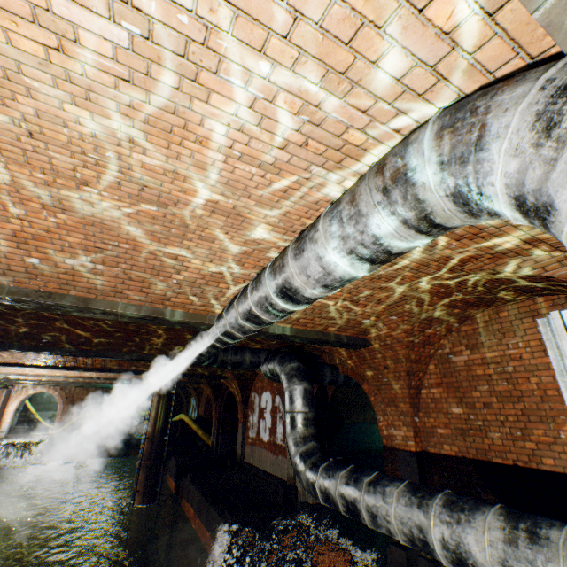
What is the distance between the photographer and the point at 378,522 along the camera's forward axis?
3316 mm

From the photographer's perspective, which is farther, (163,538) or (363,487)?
(163,538)

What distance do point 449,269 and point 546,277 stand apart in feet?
3.44

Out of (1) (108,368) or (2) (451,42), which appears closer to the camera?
(2) (451,42)

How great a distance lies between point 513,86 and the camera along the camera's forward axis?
110cm

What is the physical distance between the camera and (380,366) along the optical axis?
625 cm

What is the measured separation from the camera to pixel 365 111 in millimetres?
1563

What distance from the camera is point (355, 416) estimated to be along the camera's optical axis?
16.9 m

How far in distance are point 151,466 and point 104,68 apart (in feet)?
53.8

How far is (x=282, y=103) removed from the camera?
1574mm

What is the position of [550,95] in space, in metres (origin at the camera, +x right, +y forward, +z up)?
(0.91, 0.96, 0.64)

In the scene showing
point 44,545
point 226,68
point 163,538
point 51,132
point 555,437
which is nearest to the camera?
point 226,68

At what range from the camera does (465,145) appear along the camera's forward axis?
1220 millimetres

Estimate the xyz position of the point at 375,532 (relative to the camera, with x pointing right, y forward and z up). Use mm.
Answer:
(2628, 8125, -7122)

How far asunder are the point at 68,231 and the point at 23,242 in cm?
56

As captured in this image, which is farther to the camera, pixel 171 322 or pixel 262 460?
pixel 262 460

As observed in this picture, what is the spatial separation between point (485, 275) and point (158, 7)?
14.2 feet

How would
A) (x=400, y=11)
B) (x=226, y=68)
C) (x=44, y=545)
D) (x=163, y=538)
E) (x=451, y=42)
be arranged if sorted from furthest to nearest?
(x=44, y=545)
(x=163, y=538)
(x=226, y=68)
(x=451, y=42)
(x=400, y=11)

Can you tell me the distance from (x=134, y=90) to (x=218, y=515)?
35.7ft

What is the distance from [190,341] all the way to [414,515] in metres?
4.91

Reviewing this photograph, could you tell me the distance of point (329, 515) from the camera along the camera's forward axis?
859cm

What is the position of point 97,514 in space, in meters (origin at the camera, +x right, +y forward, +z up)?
(-14.52, 22.08, -17.97)

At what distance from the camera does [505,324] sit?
16.0 ft
